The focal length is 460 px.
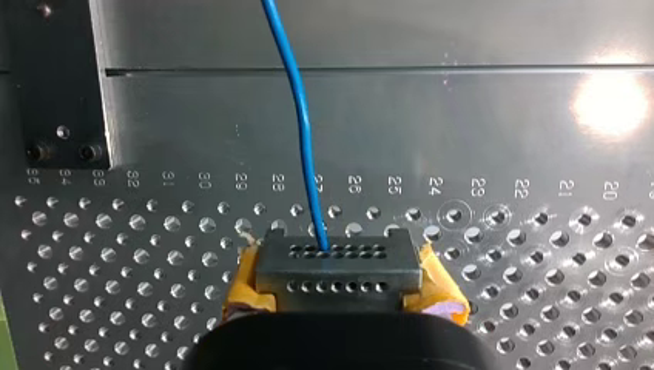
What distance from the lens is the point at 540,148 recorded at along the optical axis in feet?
0.714

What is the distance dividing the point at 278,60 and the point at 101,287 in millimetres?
168

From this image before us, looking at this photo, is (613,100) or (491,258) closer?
(613,100)

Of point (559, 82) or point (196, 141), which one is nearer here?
point (559, 82)

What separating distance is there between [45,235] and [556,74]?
11.10 inches

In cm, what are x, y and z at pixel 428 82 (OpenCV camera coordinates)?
(4.6, -5.4, 21.7)

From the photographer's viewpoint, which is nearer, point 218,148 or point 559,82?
point 559,82

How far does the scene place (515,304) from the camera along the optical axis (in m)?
0.239

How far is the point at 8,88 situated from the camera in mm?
248

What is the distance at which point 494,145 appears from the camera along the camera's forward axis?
22.0cm

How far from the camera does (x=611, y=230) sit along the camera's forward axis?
0.223m

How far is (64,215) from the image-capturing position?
263 mm

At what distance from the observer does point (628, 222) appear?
22.1cm

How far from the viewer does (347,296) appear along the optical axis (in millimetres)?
117

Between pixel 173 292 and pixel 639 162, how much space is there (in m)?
0.247

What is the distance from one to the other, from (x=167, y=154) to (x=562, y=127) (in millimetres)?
195

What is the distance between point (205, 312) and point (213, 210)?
0.062 meters

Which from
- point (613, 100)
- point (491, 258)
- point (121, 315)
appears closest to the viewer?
point (613, 100)

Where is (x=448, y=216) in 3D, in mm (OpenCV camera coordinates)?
(60, 9, 233)

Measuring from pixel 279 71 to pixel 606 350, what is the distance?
218 mm

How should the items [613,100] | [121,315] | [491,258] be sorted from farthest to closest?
[121,315], [491,258], [613,100]

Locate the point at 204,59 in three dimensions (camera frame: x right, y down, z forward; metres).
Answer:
(-0.061, -0.068, 0.229)

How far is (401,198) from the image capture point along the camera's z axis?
0.766 feet
